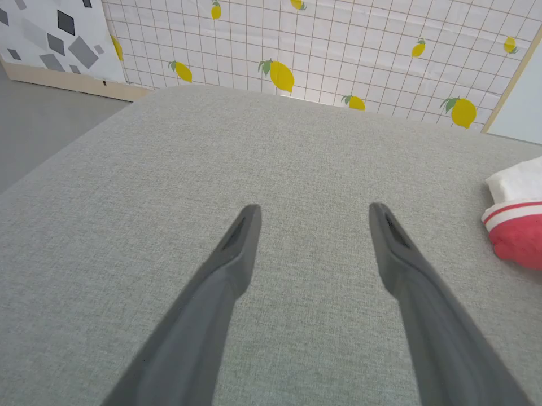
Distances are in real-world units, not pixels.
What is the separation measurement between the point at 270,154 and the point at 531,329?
0.25m

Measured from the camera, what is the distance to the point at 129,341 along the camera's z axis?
163 millimetres

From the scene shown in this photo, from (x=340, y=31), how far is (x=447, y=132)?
0.54 m

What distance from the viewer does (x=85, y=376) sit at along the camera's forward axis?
153mm

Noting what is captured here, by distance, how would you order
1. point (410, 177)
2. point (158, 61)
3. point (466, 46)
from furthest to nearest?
1. point (158, 61)
2. point (466, 46)
3. point (410, 177)

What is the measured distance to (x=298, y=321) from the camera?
0.549 ft

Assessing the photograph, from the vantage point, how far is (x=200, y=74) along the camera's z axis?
36.77 inches

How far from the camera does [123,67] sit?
990 mm

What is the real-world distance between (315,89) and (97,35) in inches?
29.15

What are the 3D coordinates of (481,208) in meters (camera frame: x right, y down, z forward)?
(0.196, 0.006, 0.232)

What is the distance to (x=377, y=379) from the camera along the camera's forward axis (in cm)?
14.6

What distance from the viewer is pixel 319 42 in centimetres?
76.4

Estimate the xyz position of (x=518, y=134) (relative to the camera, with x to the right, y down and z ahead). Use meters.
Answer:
(0.962, -0.267, 0.933)

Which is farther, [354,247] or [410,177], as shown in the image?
[410,177]

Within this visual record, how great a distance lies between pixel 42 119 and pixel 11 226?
1.02 metres

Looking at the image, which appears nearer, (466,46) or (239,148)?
(239,148)

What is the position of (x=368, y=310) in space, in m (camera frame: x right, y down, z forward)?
(0.062, 0.068, 0.170)

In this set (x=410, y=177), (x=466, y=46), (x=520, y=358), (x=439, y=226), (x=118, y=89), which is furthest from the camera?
(x=118, y=89)

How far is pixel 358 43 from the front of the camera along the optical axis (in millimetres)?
737

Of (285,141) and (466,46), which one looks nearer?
(285,141)

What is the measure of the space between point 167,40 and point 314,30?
46.9cm

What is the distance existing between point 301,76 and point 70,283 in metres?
0.83

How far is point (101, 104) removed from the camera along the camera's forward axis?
42.33 inches
